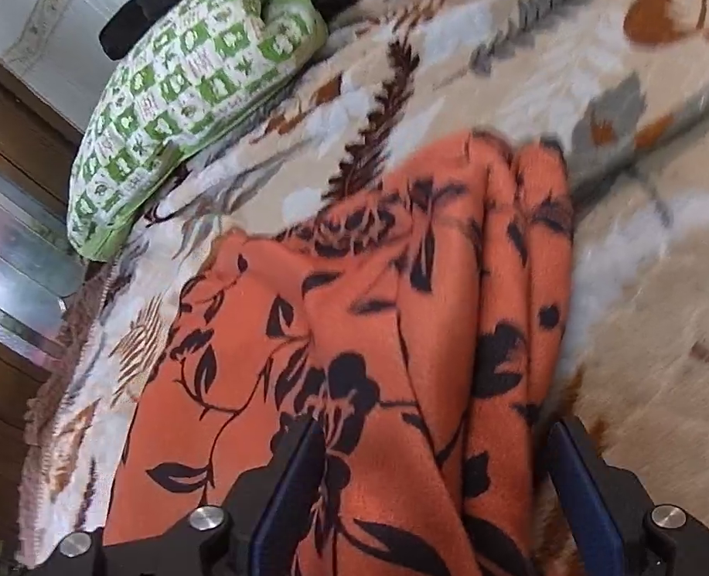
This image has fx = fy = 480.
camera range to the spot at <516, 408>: 5 inches
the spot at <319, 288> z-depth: 7 inches
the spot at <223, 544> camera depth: 3 inches
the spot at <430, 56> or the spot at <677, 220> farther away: the spot at <430, 56>
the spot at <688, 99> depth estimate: 7 inches
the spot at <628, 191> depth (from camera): 7 inches
